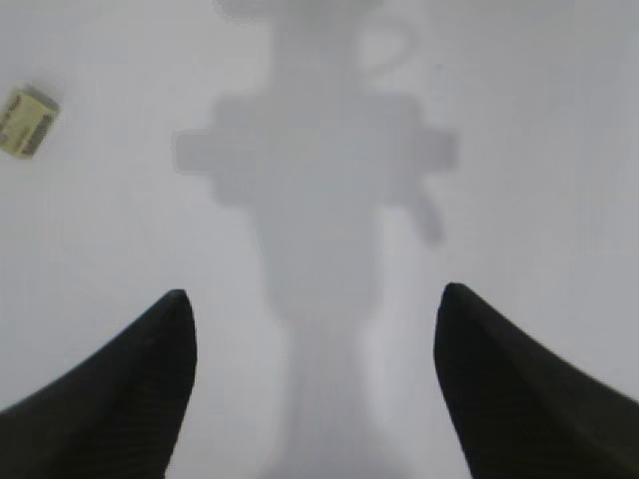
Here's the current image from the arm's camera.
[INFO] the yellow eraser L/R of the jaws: left
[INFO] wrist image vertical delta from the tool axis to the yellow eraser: up 0.8 inches
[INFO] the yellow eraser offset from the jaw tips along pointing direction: 5.8 inches
